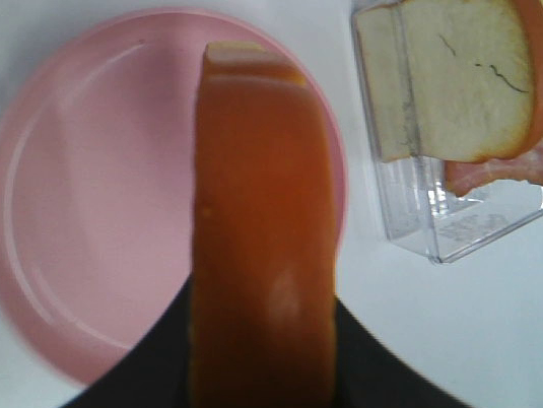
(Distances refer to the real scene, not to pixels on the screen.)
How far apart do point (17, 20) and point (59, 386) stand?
0.192m

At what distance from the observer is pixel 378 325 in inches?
15.38

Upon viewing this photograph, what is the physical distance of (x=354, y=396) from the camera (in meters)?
0.071

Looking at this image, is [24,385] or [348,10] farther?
[348,10]

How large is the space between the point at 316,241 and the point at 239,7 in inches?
10.66

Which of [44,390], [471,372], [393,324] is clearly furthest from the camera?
[471,372]

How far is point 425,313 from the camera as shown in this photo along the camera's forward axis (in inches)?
16.39

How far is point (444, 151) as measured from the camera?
31.1cm

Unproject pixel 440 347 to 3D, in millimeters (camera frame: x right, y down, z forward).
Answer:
(139, 117, 429)

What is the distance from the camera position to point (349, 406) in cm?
6.8

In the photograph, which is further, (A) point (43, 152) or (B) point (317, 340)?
(A) point (43, 152)

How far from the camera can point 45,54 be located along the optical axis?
0.831 ft

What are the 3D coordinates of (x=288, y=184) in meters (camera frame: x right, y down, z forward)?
(0.002, -0.003, 0.068)

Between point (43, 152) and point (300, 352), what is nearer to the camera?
point (300, 352)

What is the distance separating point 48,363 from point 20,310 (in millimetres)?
29

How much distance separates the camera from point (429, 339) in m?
0.422

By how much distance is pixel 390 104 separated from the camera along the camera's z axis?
0.340 meters

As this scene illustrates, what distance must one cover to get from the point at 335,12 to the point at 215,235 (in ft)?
1.028

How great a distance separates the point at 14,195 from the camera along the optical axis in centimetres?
24.0

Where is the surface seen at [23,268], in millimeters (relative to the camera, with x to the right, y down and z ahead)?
(-120, 31, 242)

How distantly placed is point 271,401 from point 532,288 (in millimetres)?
487

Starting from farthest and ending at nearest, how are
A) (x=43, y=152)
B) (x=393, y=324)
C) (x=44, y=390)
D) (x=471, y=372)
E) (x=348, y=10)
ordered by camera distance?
(x=471, y=372) > (x=393, y=324) > (x=348, y=10) > (x=44, y=390) > (x=43, y=152)

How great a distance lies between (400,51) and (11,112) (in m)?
0.227
